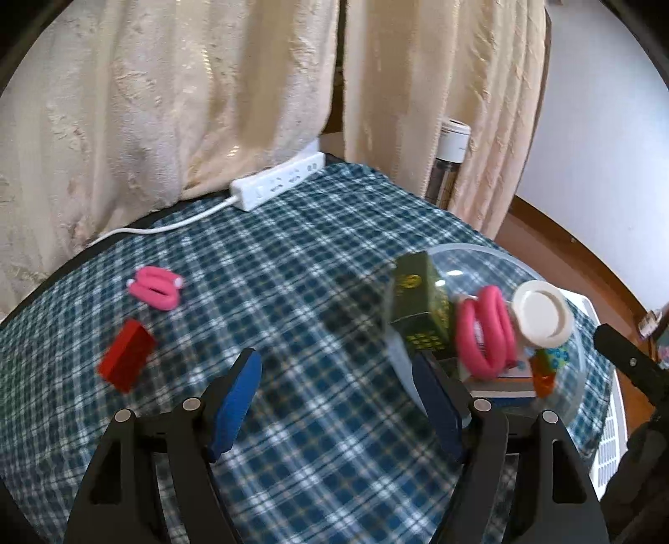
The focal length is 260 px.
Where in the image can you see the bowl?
[568, 385]

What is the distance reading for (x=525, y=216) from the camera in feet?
6.356

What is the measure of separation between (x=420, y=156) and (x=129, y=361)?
0.598m

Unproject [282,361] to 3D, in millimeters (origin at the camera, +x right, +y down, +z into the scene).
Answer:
(-43, 64, 202)

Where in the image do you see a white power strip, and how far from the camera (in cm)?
(278, 186), 38.3 cm

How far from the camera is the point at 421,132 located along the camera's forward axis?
1.474 feet

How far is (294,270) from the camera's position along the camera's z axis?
0.273m

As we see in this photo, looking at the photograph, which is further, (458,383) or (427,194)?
(427,194)

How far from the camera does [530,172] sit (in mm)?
1701

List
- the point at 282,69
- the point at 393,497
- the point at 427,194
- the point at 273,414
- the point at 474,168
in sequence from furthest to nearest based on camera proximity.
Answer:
the point at 474,168, the point at 427,194, the point at 282,69, the point at 273,414, the point at 393,497

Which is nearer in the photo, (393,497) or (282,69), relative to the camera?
(393,497)

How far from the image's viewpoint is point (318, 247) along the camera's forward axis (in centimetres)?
30.2

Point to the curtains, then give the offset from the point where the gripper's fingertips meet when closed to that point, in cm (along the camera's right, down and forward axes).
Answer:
(188, 105), offset (-20.3, -28.2, 12.0)

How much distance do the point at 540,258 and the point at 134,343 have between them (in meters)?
2.256

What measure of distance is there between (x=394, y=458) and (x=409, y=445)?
0.015 m

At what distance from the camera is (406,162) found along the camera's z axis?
0.510 meters

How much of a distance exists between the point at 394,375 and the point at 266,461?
0.394 feet

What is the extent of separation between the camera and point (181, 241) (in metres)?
0.307

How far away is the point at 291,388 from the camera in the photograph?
0.612ft

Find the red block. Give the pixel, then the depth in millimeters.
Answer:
[126,360], 162 millimeters

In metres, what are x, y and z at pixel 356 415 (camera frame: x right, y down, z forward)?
(0.016, 0.098, 0.173)
